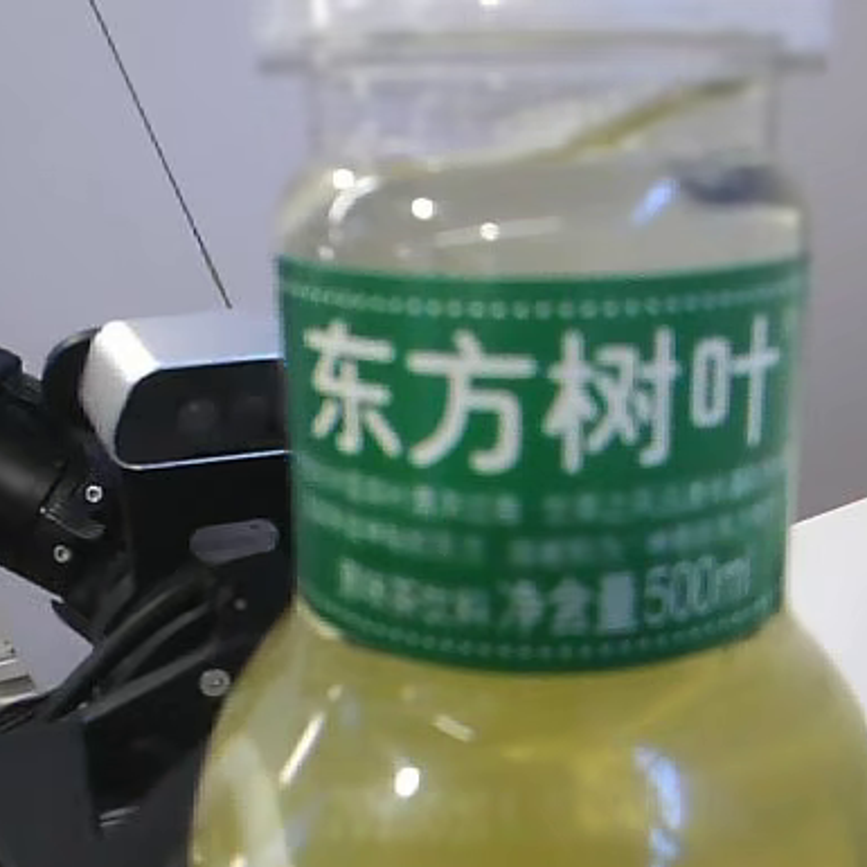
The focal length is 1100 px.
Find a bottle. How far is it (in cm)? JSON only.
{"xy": [543, 809], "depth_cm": 7.4}
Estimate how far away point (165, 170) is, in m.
1.033
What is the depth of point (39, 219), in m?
1.030
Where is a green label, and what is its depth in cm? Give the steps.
Location: (543, 462)
Edge pixels: (542, 670), (543, 280)
Span in pixels = sqrt((543 - 542)^2 + (670 - 280)^2) = 390 px
True span ≈ 2.6 cm
Depth = focal length * true span / span in pixels = 1100 * 2.6 / 390 = 7.3 cm
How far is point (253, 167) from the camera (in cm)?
104.7
